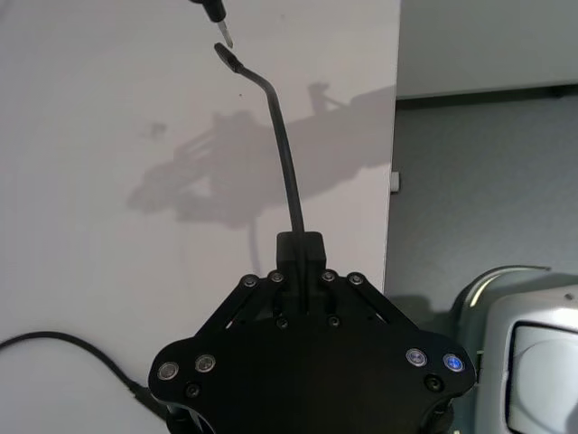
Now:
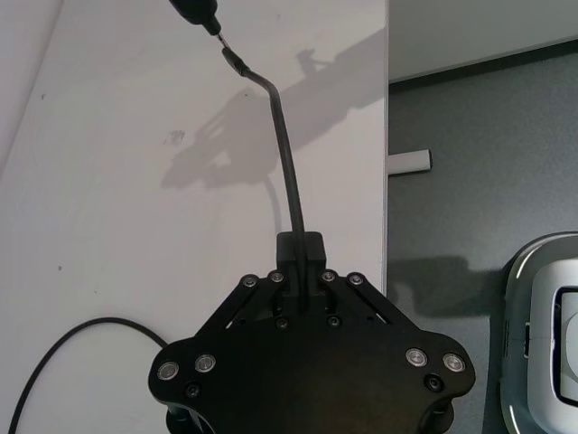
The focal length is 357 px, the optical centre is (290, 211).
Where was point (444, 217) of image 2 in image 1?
[407, 239]
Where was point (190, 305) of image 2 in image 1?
[152, 320]
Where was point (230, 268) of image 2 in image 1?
[205, 280]
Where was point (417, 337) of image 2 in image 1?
on the gripper
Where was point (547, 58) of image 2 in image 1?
[513, 100]
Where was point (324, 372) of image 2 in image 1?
on the gripper
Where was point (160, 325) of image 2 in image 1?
[112, 342]
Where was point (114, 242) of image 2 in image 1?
[62, 234]
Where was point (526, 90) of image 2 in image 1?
[492, 127]
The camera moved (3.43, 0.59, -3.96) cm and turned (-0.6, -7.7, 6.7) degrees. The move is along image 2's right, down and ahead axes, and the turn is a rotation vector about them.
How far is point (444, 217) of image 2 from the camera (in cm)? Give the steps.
In image 1: (407, 239)
Lens distortion: small
With the camera's turn undone = (407, 239) rotated by (0.6, 7.7, -6.7) degrees = (465, 219)
Disparity in x = 465 - 444 = 21 px
Pixels from centre = 465 - 290 = 175 px
Depth = (focal length × move right - pixels from centre × move ahead) / disparity = (357 × 3.43 - 175 × (-3.96)) / 21 = (1224.51 - (-693)) / 21 = 1917.51 / 21 = 91.3 cm
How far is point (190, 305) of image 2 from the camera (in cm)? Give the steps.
In image 1: (152, 320)
Lens distortion: small
With the camera's turn undone = (152, 320) rotated by (0.6, 7.7, -6.7) degrees = (218, 324)
Disparity in x = 218 - 190 = 28 px
Pixels from centre = 218 - 290 = -72 px
Depth = (focal length × move right - pixels from centre × move ahead) / disparity = (357 × 3.43 - (-72) × (-3.96)) / 28 = (1224.51 - 285.12) / 28 = 939.39 / 28 = 33.5 cm
